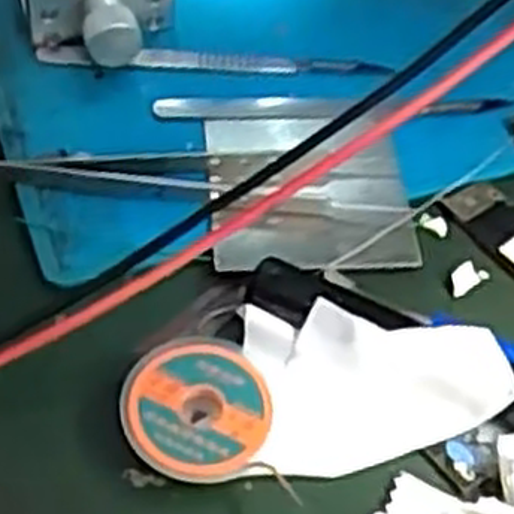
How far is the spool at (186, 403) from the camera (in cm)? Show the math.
Opposite edges: (118, 412), (273, 412)
True size ≈ 4.5 cm
Size in the image = 273 − 118 = 155 px
Focal length ≈ 1080 px
Distance = focal length × true size / size in the image = 1080 × 4.5 / 155 = 31.4 cm
